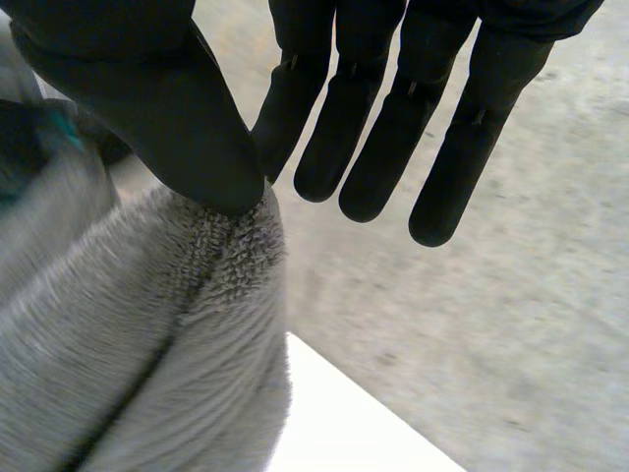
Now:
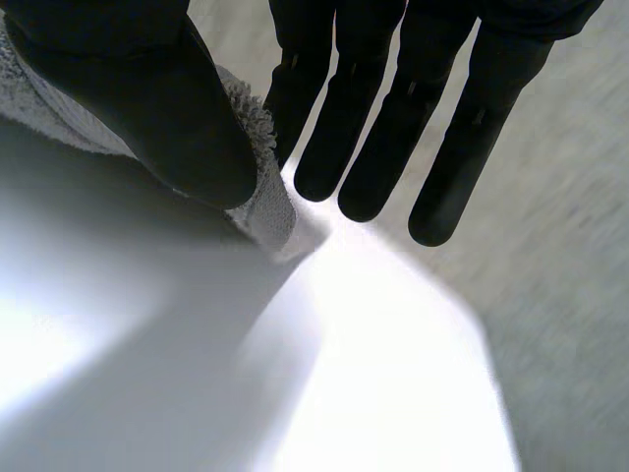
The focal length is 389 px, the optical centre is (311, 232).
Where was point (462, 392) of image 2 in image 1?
out of view
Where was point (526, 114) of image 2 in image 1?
[627, 375]
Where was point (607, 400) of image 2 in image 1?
out of view
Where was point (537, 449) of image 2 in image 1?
out of view
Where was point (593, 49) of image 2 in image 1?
out of view
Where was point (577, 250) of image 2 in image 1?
out of view
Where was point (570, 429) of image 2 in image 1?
out of view
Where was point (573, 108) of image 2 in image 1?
out of view
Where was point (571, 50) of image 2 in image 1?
out of view
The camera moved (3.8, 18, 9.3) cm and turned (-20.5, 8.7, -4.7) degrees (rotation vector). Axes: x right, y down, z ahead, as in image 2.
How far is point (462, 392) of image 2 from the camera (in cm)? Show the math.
Same point in image 1: out of view, so can't triangulate
Depth by eye ≈ 42.2 cm
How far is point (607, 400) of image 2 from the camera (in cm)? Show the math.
Same point in image 1: out of view, so can't triangulate
Depth by eye ≈ 61.3 cm
